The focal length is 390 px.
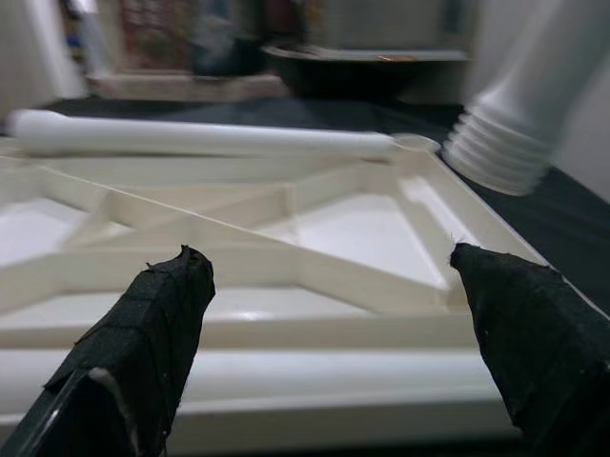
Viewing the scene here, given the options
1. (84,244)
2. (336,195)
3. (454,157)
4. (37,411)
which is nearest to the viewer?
(37,411)

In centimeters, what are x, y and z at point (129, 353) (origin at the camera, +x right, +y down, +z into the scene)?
(-2.9, 2.0, 6.2)

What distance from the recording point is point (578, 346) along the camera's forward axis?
0.208ft

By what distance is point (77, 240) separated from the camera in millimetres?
274

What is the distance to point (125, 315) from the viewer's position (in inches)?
2.69

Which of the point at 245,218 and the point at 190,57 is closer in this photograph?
the point at 245,218

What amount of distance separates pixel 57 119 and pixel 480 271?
42.2cm

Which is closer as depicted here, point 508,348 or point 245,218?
point 508,348

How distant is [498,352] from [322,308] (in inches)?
5.75

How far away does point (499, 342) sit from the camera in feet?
0.28

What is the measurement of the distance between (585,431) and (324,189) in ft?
0.99

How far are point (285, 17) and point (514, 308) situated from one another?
1.12 m

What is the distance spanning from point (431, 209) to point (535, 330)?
0.28m

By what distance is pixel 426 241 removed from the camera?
1.000 ft

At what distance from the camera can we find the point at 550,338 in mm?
70

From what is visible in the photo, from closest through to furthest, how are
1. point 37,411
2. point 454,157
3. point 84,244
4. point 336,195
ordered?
point 37,411 → point 454,157 → point 84,244 → point 336,195

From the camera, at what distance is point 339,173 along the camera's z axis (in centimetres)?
36.8

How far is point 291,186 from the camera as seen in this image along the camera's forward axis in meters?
0.34

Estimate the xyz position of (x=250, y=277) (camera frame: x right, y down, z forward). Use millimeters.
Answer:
(-37, 31, 242)

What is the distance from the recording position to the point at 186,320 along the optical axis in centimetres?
8.5

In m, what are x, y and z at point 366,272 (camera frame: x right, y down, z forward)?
(0.033, 0.026, 0.226)

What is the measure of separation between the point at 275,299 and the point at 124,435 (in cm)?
16.9
